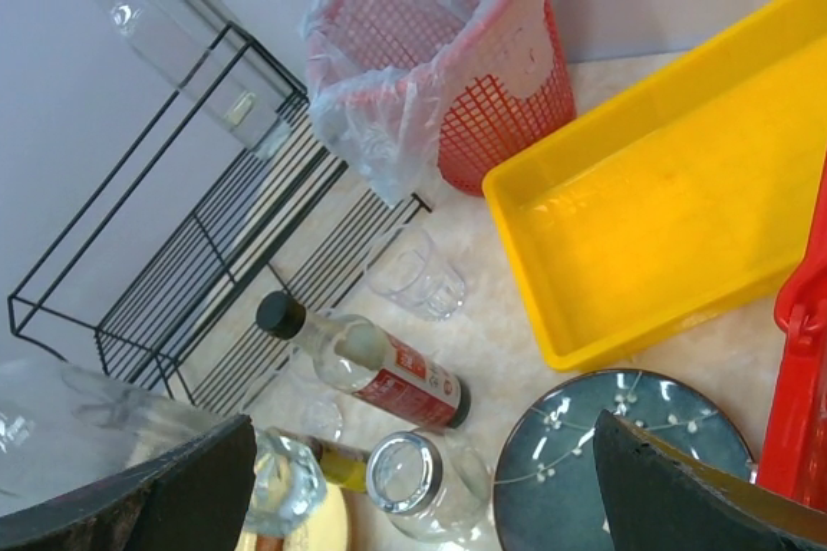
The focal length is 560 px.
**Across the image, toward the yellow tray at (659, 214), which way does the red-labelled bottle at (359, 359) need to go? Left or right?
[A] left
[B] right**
[B]

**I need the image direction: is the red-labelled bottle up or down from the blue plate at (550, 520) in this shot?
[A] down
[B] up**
[B]

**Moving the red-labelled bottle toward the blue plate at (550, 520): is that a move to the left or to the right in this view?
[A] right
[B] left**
[A]

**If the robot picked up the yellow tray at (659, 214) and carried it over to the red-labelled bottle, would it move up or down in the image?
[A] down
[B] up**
[A]

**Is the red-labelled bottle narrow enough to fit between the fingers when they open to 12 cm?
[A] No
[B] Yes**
[B]

